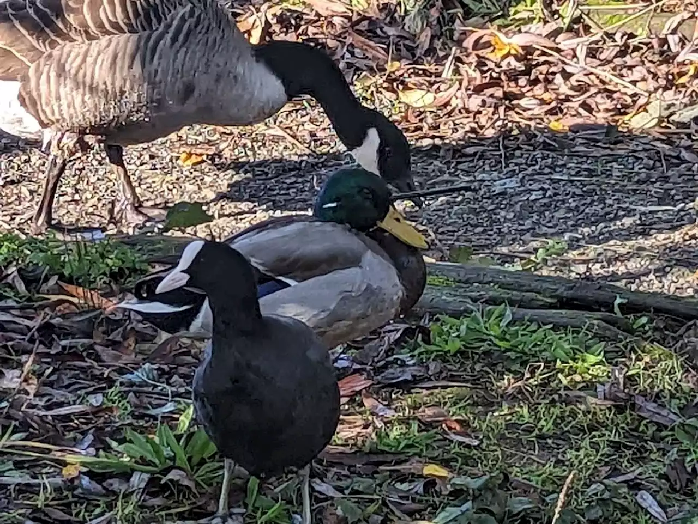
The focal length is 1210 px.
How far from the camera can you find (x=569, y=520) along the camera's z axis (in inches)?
133

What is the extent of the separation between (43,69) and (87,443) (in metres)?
3.10

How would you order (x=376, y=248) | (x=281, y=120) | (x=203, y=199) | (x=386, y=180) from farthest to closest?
1. (x=281, y=120)
2. (x=203, y=199)
3. (x=386, y=180)
4. (x=376, y=248)

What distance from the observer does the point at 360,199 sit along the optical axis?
447 cm

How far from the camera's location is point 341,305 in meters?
4.30

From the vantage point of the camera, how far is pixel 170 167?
7820 millimetres

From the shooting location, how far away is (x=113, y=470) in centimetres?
358

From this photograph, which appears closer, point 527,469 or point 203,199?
point 527,469

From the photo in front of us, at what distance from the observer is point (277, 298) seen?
4.24m

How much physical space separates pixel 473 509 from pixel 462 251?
262cm

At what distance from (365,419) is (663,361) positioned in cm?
123

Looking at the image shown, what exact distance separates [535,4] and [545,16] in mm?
235

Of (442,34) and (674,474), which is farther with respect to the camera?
(442,34)

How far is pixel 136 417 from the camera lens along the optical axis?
402 cm

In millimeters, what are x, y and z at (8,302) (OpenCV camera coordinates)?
(-1331, 159, 4738)

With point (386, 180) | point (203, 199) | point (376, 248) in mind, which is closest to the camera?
point (376, 248)

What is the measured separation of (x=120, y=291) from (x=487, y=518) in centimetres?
218

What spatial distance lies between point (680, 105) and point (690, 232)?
2.22 metres

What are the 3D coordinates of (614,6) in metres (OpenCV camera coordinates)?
(2.15, -2.06, 9.78)

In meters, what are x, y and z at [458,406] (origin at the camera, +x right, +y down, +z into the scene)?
(0.38, 0.50, 4.20)

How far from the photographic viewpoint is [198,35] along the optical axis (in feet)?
21.1

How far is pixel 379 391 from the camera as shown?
14.2 feet

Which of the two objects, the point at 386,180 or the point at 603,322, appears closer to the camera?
the point at 603,322
